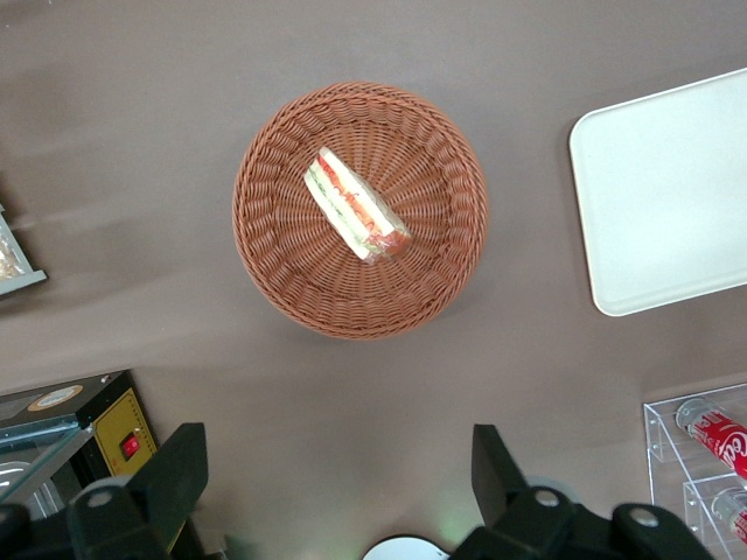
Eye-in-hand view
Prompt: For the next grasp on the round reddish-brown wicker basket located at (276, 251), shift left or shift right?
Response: left

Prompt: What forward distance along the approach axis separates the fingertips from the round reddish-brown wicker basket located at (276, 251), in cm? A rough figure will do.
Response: 41

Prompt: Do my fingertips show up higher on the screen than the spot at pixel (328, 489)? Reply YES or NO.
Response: YES

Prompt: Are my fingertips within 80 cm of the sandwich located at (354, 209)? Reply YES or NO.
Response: YES

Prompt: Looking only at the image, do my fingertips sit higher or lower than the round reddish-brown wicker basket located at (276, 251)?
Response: lower

